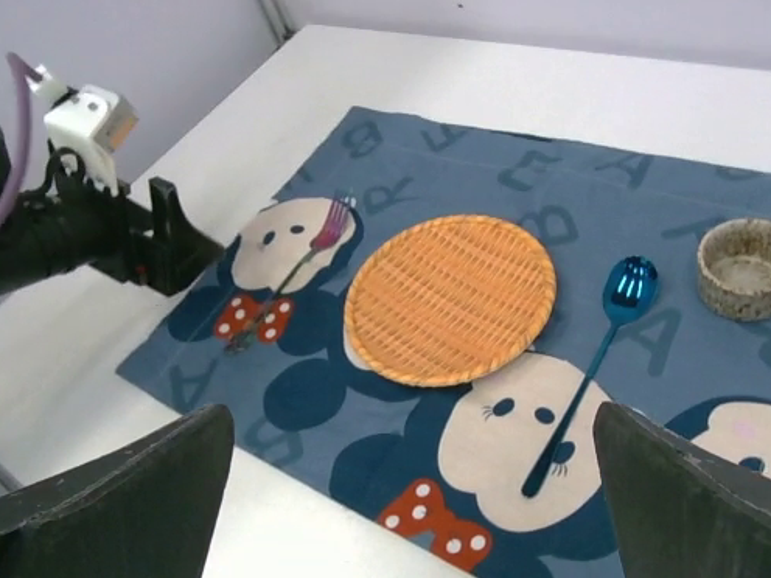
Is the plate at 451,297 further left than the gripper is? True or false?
false
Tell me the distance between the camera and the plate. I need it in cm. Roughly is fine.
52 cm
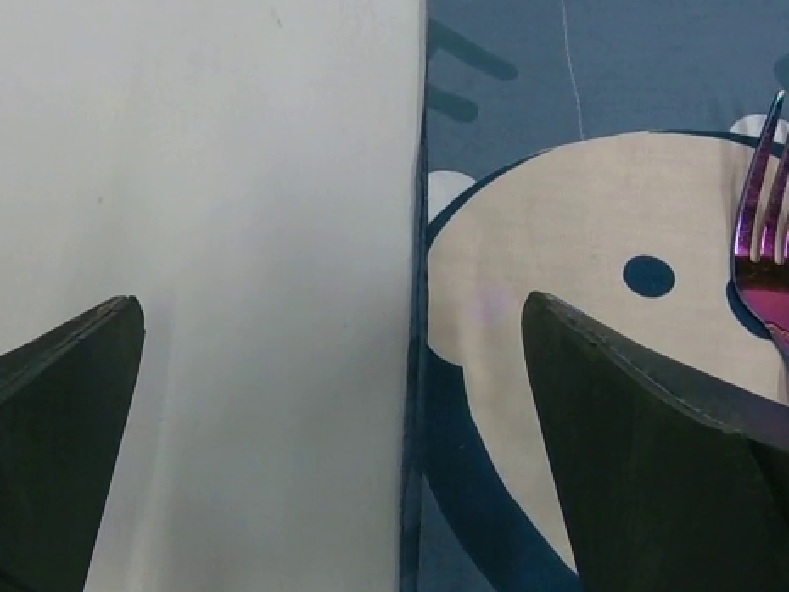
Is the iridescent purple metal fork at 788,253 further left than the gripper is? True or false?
false
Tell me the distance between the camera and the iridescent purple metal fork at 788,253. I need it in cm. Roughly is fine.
19 cm
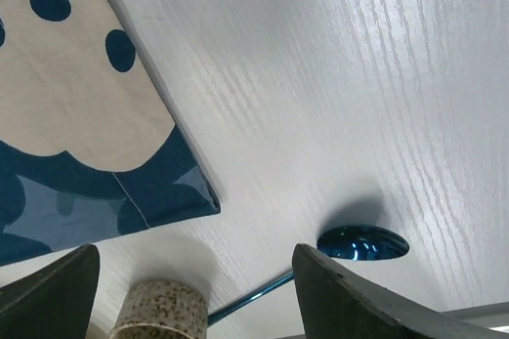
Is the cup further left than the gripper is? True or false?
true
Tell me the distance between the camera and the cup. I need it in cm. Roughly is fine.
25 cm
